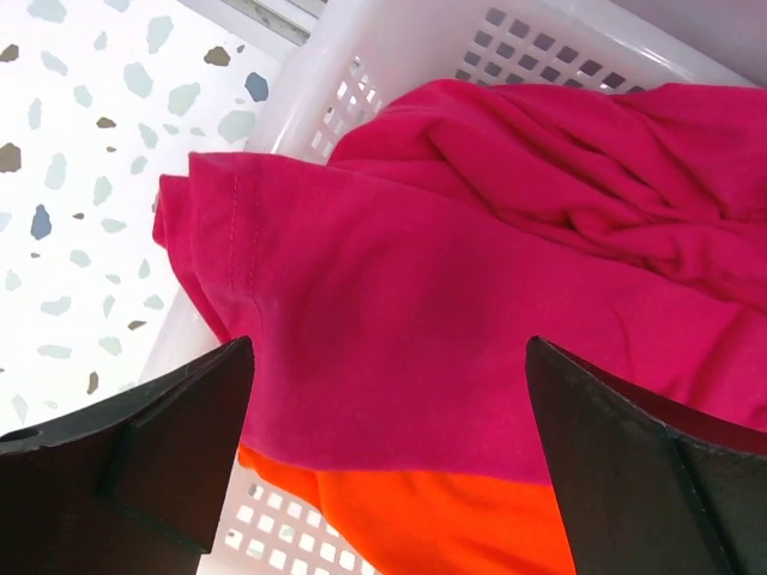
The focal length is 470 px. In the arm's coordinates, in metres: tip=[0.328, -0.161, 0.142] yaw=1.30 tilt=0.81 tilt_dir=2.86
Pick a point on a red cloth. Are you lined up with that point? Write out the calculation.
Red cloth: pixel (481, 221)
Spot straight below the gripper: (388, 336)
Error right in the picture ≈ 0.035 m
Error up in the picture ≈ 0.044 m
Picture right, in the arm's axes = (cos(yaw), sin(yaw)) = (cos(1.30), sin(1.30)) = (0.267, 0.964)
Picture up, in the arm's axes = (-sin(yaw), cos(yaw)) = (-0.964, 0.267)
Move = error right × picture right + error up × picture up = 0.035 × (0.267, 0.964) + 0.044 × (-0.964, 0.267) = (-0.033, 0.045) m
Target = tip + move = (0.328, -0.161) + (-0.033, 0.045) = (0.295, -0.116) m
Distance to move = √((-0.033)² + 0.045²) = 0.056 m
Lined up (within 0.02 m)? 0.056 ≥ 0.02, so no
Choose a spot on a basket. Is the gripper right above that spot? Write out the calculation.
Basket: pixel (372, 50)
Spot straight below the gripper: (388, 336)
Error right in the picture ≈ -0.006 m
Error up in the picture ≈ 0.108 m
Picture right, in the arm's axes = (cos(yaw), sin(yaw)) = (cos(1.30), sin(1.30)) = (0.267, 0.964)
Picture up, in the arm's axes = (-sin(yaw), cos(yaw)) = (-0.964, 0.267)
Move = error right × picture right + error up × picture up = -0.006 × (0.267, 0.964) + 0.108 × (-0.964, 0.267) = (-0.106, 0.023) m
Target = tip + move = (0.328, -0.161) + (-0.106, 0.023) = (0.222, -0.138) m
Distance to move = √((-0.106)² + 0.023²) = 0.108 m
Lined up (within 0.02 m)? 0.108 ≥ 0.02, so no
